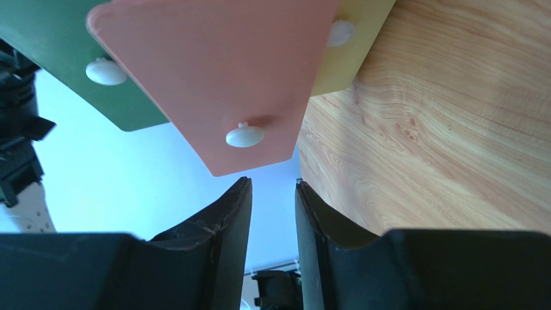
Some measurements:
Report the depth difference of the surface at column 350, row 193 with respect to the surface at column 395, row 119.

0.137 m

Need the closer of the surface at column 60, row 192 and the surface at column 460, row 220 to the camera.

the surface at column 460, row 220

how far away is the surface at column 271, row 224 from the salmon drawer seen at column 213, row 71

0.691 m

